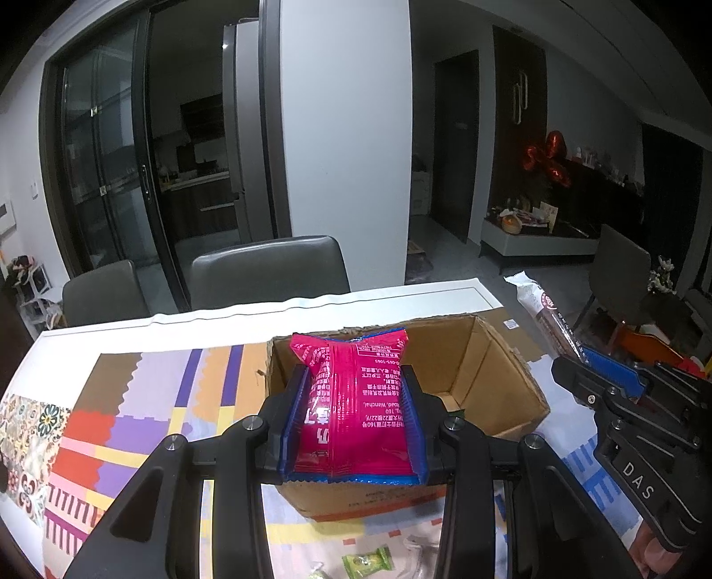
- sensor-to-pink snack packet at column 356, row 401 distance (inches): 3.8
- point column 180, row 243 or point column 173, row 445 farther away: point column 180, row 243
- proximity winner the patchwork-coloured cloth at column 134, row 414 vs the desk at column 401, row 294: patchwork-coloured cloth
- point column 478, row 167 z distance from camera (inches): 86.3
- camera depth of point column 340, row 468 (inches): 3.4
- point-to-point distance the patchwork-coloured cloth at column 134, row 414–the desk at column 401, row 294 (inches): 23.4
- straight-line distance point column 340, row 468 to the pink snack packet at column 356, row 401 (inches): 1.0
